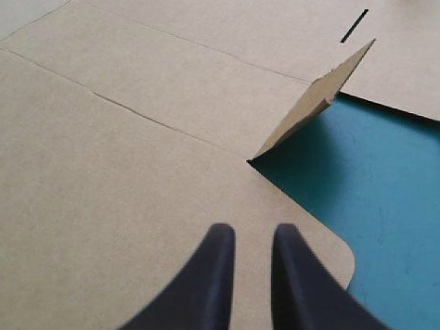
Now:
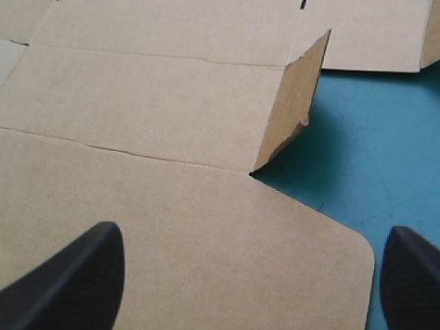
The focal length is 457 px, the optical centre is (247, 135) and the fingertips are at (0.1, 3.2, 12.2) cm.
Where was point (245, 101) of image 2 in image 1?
[263, 100]
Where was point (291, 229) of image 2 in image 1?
[273, 220]
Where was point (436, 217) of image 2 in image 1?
[427, 255]
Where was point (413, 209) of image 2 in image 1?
[405, 241]
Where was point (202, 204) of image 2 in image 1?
[190, 174]
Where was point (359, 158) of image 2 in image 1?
[361, 180]
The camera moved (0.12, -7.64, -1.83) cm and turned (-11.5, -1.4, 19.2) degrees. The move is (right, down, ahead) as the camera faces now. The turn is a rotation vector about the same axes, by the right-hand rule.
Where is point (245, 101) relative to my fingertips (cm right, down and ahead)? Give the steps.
Same point in image 1: (263, 100)
Lens distortion: small
Corrected for the turn = (263, 100) rotated by (11.5, 1.4, -19.2) degrees = (246, 1)
Parallax in y = 1 - 101 = -100 px
Pixels from centre = 1 - 135 = -134 px
Depth = (focal length * move down - pixels from centre * move ahead) / parallax = (457 * (-7.64) - (-134) * (-1.83)) / (-100) = (-3491.48 - 245.22) / (-100) = -3736.7 / (-100) = 37.4 cm
Right of the camera = (x - centre x) * depth / focal length = (245 - 247) * 37.4 / 457 = -0.2 cm
Down from the camera = (y - centre y) * depth / focal length = (101 - 135) * 37.4 / 457 = -2.8 cm
From the fingertips = (right, down, depth) - fingertips = (-0.2, -2.8, 37.4) - (0.1, 3.2, 12.2) = (-0.3, -6.0, 25.2) cm
Is that point where the fingertips would close? no
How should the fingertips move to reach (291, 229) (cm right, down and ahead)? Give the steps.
Same point in image 1: (273, 220)
Lens distortion: small
Corrected for the turn = (273, 220) rotated by (11.5, 1.4, -19.2) degrees = (295, 114)
Parallax in y = 114 - 229 = -115 px
Pixels from centre = 114 - 135 = -21 px
Depth = (focal length * move down - pixels from centre * move ahead) / parallax = (457 * (-7.64) - (-21) * (-1.83)) / (-115) = (-3491.48 - 38.43) / (-115) = -3529.91 / (-115) = 30.7 cm
Right of the camera = (x - centre x) * depth / focal length = (291 - 247) * 30.7 / 457 = 3.0 cm
Down from the camera = (y - centre y) * depth / focal length = (229 - 135) * 30.7 / 457 = 6.3 cm
From the fingertips = (right, down, depth) - fingertips = (3.0, 6.3, 30.7) - (0.1, 3.2, 12.2) = (2.9, 3.1, 18.5) cm
Is that point where the fingertips would close? no
